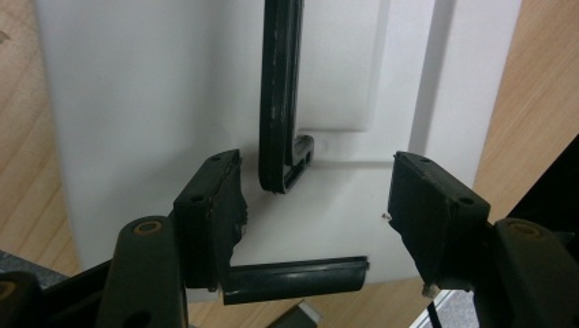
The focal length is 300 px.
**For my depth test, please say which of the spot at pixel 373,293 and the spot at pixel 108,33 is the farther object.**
the spot at pixel 373,293

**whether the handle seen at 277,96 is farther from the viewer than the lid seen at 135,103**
nope

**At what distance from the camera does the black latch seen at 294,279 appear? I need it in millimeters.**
roughly 130 mm

